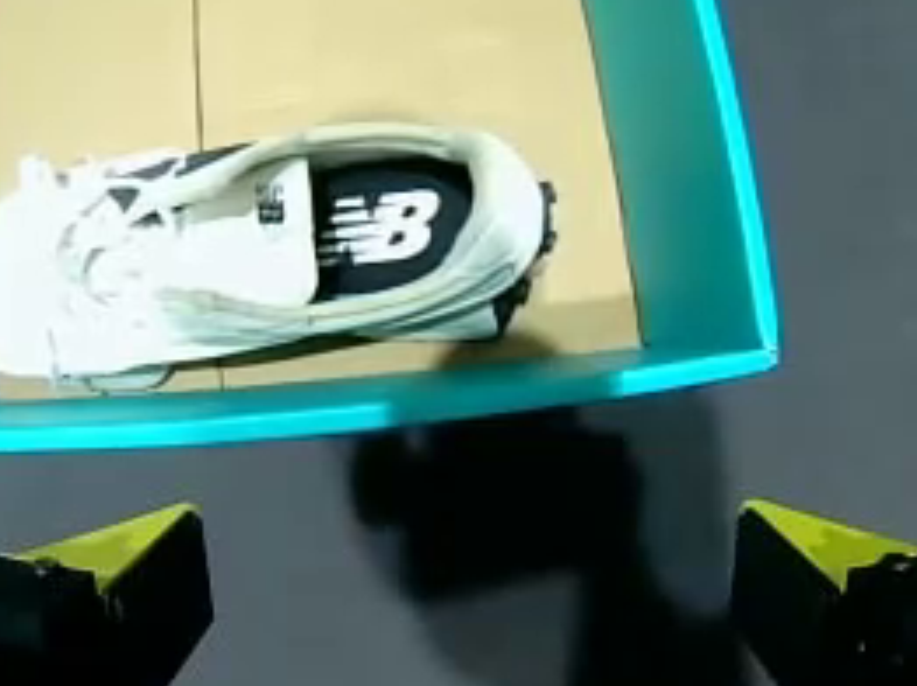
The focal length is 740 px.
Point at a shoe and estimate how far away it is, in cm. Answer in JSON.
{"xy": [243, 253], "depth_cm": 26.9}
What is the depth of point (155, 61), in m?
0.364
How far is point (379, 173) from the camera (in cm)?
31.8
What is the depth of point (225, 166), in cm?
27.0
